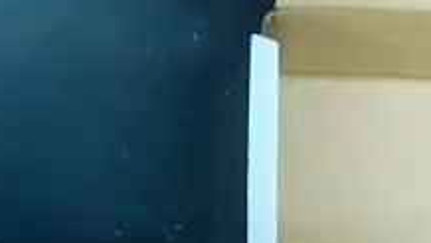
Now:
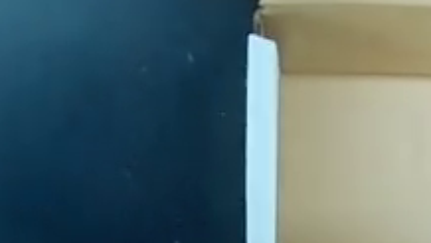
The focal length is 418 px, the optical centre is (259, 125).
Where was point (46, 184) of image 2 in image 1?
[40, 180]
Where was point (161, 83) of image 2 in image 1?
[168, 79]
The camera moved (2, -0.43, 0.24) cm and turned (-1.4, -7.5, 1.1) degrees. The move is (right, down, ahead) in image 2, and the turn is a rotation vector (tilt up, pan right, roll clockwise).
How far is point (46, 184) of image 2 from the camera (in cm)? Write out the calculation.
In image 1: (40, 180)
Lens distortion: too large to triangulate
Depth: about 14.0 cm
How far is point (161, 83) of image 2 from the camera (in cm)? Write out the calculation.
In image 1: (168, 79)
Lens distortion: small
Without the rotation = (168, 79) rotated by (1.4, 7.5, -1.1) degrees = (223, 71)
Shift in x = 223 - 161 = 62 px
Pixels from centre = 223 - 259 = -36 px
Depth = (focal length * move right - pixels from centre * move ahead) / shift = (418 * 2 - (-36) * 0.24) / 62 = (836 - (-8.64)) / 62 = 844.64 / 62 = 13.6 cm
